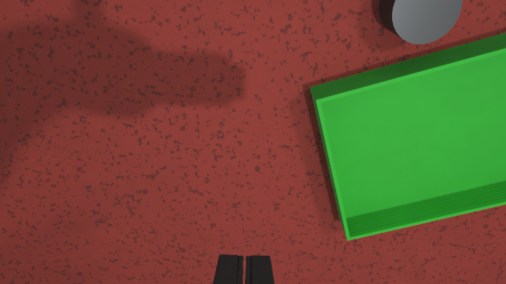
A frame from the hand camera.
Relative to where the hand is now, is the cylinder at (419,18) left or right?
right
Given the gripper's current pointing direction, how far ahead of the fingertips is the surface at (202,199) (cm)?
14.1 cm in the pointing direction.
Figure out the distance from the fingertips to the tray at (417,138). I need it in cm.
It's 18.7 cm.
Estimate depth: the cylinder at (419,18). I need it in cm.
I'd estimate 20.6 cm.
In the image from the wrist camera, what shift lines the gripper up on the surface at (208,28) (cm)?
2.5 cm to the left and 5.3 cm up, then it's aligned.
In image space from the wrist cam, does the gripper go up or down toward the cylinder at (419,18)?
Up.
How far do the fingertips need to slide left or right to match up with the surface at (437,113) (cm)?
Roughly 12.9 cm to the right for the surface at (437,113).
